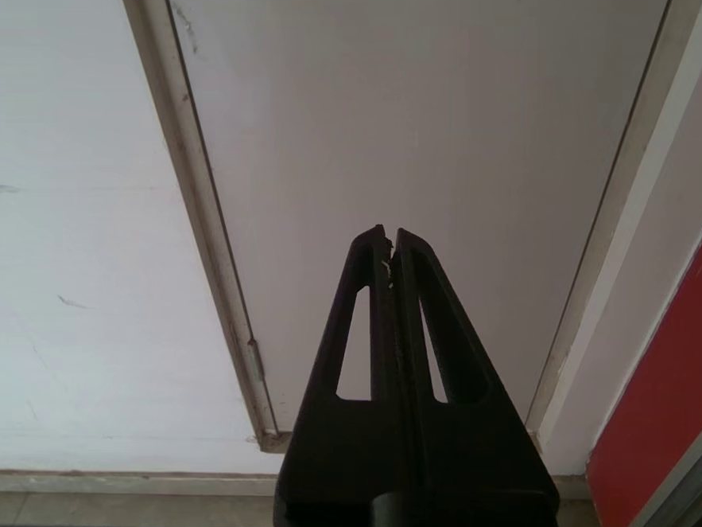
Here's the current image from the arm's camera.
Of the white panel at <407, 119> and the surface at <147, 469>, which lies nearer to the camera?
the white panel at <407, 119>
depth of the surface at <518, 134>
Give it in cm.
That's 86.8 cm.
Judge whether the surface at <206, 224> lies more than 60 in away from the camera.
no
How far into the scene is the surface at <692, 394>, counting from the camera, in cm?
I'd say 101.0 cm.
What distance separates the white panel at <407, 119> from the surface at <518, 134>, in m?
The distance is about 0.190 m.
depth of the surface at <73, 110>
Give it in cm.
The surface at <73, 110> sits about 84.2 cm away.
